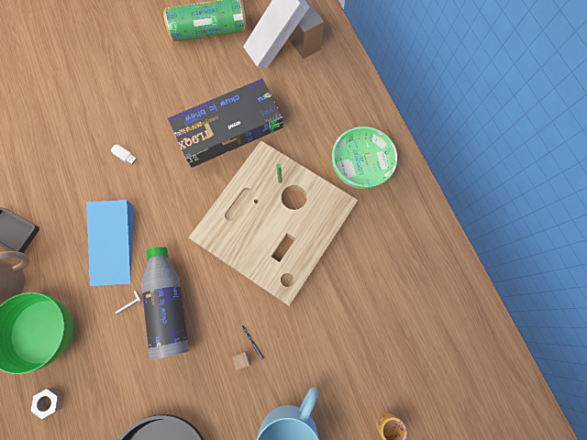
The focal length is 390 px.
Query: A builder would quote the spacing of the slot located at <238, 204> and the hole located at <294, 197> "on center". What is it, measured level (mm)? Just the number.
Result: 85
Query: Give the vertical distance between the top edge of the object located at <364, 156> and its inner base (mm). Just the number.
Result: 25
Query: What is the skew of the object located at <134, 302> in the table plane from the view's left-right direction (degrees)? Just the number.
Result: 32
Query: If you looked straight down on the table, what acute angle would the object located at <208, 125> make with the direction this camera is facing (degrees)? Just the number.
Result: 64
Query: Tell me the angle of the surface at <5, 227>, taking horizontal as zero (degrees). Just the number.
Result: 0
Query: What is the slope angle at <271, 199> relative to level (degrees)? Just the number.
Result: 0
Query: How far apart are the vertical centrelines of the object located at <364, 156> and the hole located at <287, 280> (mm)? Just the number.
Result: 225
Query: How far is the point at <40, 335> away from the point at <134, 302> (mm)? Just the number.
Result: 139
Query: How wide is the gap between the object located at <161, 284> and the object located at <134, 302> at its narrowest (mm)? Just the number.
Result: 19
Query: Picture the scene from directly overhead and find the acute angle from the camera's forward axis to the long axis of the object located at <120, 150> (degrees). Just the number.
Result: 56
